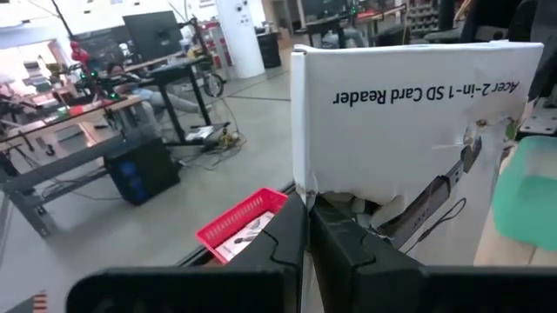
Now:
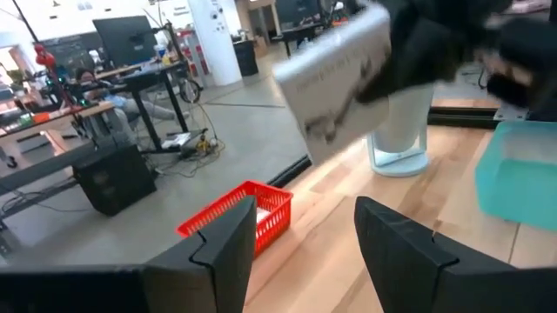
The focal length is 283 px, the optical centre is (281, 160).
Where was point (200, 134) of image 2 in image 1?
[222, 127]
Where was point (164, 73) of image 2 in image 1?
[188, 67]
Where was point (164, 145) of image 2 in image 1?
[187, 138]
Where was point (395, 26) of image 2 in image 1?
moved
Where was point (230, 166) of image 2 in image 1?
[250, 160]
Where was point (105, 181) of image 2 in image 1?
[133, 172]
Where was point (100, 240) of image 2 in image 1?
[127, 228]
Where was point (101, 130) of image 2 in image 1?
[129, 122]
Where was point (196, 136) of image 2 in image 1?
[218, 129]
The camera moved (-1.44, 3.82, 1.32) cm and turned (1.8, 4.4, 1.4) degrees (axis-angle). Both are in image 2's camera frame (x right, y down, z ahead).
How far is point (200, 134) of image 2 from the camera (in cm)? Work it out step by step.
Same point in image 1: (222, 127)
Lens distortion: small
With the camera's turn undone = (222, 127) rotated by (-1.8, -4.4, -1.4) degrees = (198, 137)
Parallax in y = 137 − 134 = 3 px, too small to triangulate
Depth by eye ≈ 328.8 cm
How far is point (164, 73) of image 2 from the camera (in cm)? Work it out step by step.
Same point in image 1: (188, 67)
Lens distortion: small
With the camera's turn undone = (188, 67) rotated by (-1.8, -4.4, -1.4) degrees = (162, 77)
Parallax in y = 77 − 73 = 4 px, too small to triangulate
Depth by eye ≈ 292.3 cm
